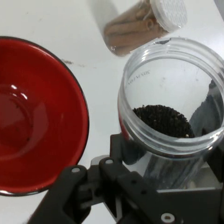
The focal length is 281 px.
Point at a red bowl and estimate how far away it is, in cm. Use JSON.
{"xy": [14, 117], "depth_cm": 32.2}
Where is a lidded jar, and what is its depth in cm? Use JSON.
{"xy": [131, 32], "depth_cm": 42.2}
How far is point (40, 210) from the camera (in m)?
0.11
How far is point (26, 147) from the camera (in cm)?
32.2
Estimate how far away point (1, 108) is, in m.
0.32
